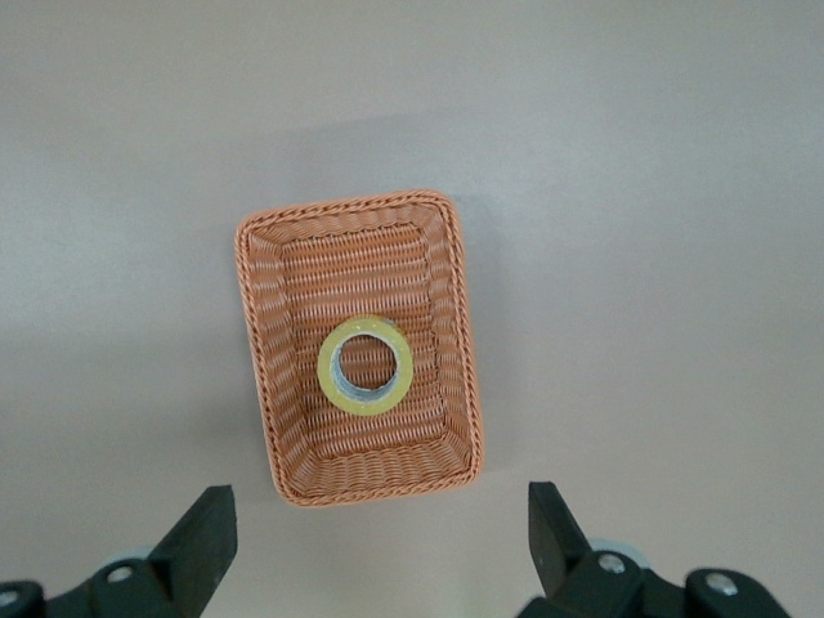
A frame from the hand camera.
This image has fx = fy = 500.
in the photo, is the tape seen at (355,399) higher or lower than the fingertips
The tape seen at (355,399) is higher in the photo.

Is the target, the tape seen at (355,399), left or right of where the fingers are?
Easy: left.

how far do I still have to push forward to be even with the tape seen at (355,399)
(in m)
Something like 0.411 meters.

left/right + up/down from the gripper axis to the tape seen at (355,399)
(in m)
Move 0.054 meters to the left and 0.092 meters down.

